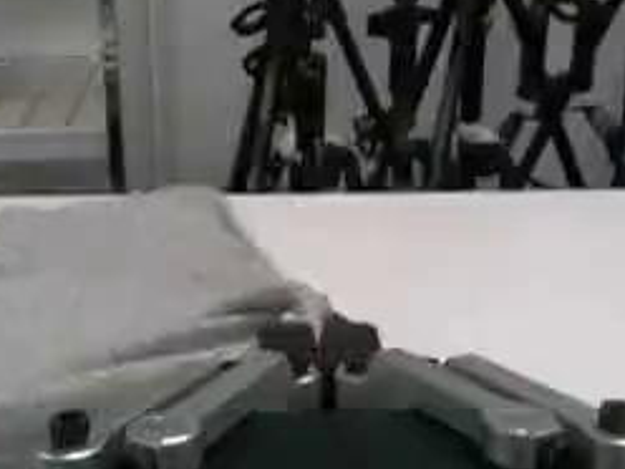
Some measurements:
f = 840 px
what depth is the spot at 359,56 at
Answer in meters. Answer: 1.216 m
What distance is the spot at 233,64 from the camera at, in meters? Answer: 1.574 m
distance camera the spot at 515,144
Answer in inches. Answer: 54.7 in
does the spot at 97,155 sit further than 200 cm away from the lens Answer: No
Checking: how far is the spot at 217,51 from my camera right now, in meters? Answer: 1.560 m
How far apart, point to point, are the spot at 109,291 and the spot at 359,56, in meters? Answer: 0.768 m
